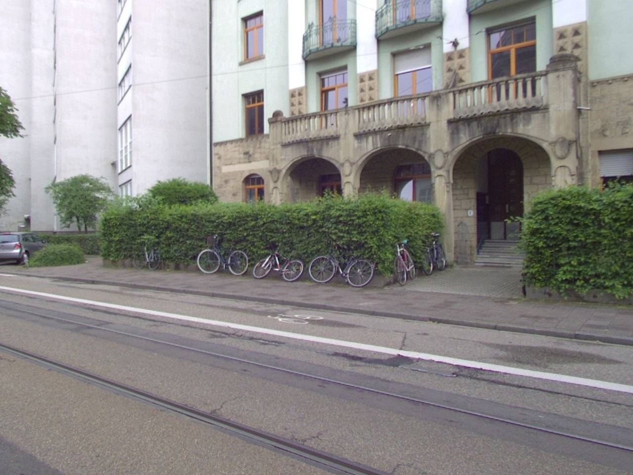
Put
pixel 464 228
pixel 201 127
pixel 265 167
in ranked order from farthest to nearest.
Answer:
pixel 201 127, pixel 265 167, pixel 464 228

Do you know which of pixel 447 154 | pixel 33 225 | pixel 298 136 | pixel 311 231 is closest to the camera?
pixel 311 231

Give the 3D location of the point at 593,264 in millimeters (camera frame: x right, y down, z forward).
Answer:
(4917, 452, 9763)

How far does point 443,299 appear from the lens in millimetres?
10209

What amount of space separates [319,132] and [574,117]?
7489 mm

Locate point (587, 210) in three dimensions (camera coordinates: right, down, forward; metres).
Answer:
(4.84, -0.49, 9.74)

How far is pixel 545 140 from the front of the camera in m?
13.7

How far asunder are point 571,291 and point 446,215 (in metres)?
5.46

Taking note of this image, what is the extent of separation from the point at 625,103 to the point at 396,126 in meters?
5.93

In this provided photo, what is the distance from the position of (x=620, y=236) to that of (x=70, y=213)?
27.1 meters

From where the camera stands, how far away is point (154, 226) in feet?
53.4

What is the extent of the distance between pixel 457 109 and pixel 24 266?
1697cm

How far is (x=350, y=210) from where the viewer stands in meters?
12.2

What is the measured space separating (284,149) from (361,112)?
10.7 ft

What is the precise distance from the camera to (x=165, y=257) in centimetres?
1605

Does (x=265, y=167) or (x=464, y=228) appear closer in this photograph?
(x=464, y=228)

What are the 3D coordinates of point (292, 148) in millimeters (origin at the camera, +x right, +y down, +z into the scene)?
(-882, -3138, 17955)

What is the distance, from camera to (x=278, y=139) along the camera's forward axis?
60.4ft

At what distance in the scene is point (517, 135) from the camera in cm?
1427

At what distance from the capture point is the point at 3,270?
18592mm

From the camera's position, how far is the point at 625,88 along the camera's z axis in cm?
1452

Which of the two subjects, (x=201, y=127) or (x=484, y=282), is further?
(x=201, y=127)
